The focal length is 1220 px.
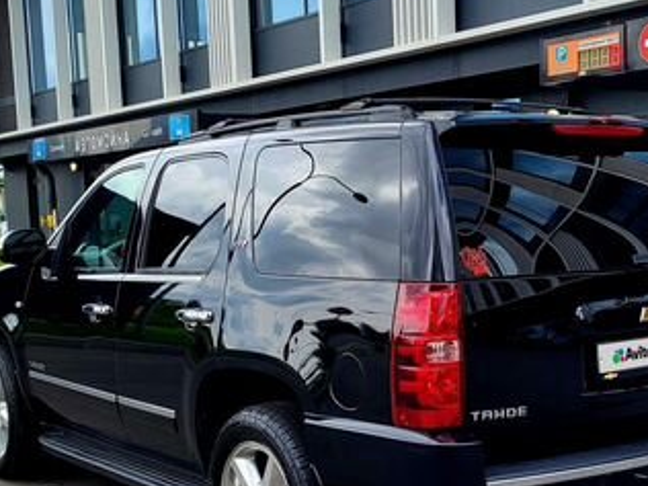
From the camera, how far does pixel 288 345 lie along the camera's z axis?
178 inches

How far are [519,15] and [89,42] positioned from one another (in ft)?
48.7

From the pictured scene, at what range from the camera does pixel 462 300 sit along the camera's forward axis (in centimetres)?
398

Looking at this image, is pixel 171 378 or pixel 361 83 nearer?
pixel 171 378

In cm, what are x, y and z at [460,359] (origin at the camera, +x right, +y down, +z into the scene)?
(45, 38, 394)

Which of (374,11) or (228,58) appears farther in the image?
(228,58)

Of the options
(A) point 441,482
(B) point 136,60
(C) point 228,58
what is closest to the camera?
(A) point 441,482

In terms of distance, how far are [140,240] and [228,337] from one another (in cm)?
113

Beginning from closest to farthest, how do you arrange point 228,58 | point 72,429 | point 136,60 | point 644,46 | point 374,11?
point 72,429 < point 644,46 < point 374,11 < point 228,58 < point 136,60

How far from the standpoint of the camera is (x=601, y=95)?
16350 mm

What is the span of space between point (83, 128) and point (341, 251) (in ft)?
85.9

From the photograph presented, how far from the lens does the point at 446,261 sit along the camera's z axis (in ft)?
13.2

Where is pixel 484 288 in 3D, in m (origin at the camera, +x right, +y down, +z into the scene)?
(0.54, 0.15, 4.03)

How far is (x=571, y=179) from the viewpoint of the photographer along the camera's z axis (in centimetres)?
443

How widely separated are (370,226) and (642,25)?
10.9m

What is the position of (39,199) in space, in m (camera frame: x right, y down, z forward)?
(-7.88, -1.15, 34.79)

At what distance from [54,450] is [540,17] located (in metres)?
11.0

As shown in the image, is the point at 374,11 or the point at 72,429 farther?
the point at 374,11

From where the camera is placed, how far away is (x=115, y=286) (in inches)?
231

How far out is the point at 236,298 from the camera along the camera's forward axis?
192 inches

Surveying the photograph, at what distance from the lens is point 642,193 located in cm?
459

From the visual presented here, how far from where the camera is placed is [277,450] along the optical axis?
4506mm

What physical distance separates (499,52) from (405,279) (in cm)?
1333
